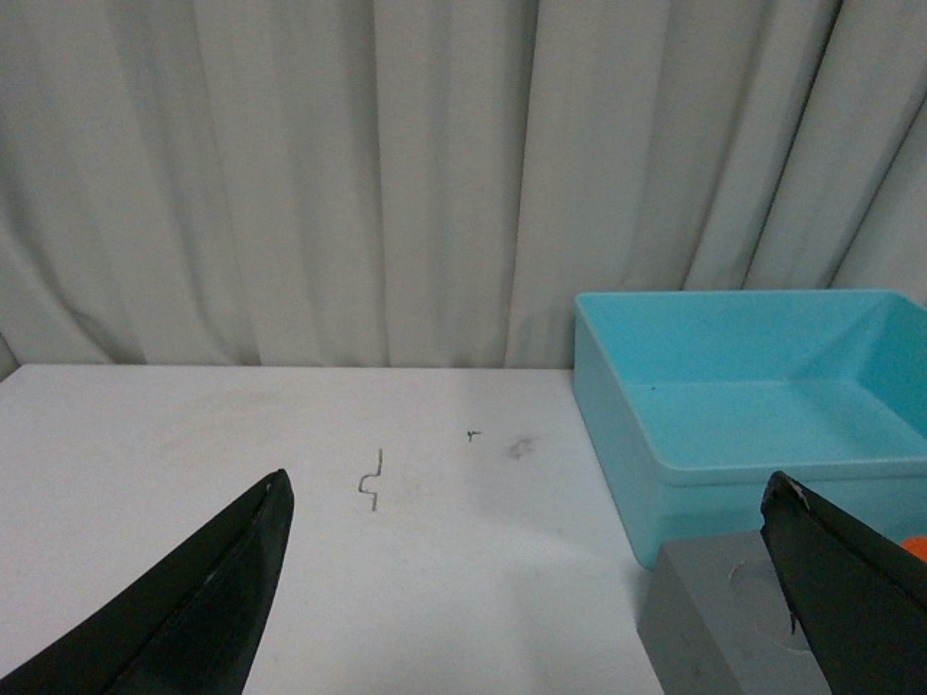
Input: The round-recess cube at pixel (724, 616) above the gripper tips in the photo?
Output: No.
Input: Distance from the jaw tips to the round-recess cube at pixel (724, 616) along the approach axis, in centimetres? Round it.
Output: Estimated 10 cm.
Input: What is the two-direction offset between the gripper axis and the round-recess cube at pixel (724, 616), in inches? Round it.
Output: It's 5 in right and 7 in down in the gripper's frame.
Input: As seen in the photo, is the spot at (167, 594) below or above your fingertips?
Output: The spot at (167, 594) appears below the fingertips in the photo.
